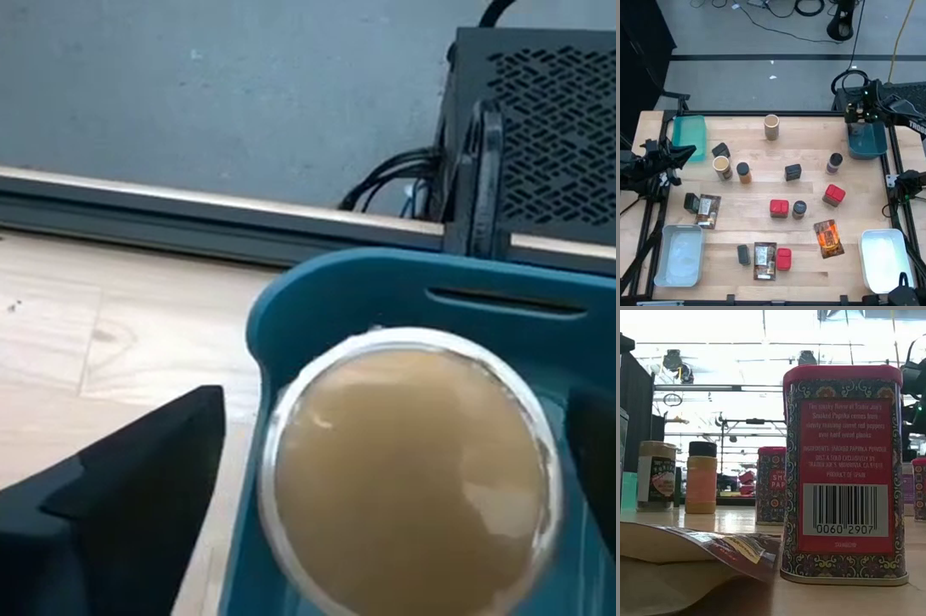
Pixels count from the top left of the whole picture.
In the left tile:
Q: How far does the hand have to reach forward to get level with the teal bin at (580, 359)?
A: 7.4 cm.
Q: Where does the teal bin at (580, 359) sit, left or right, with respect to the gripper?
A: Right.
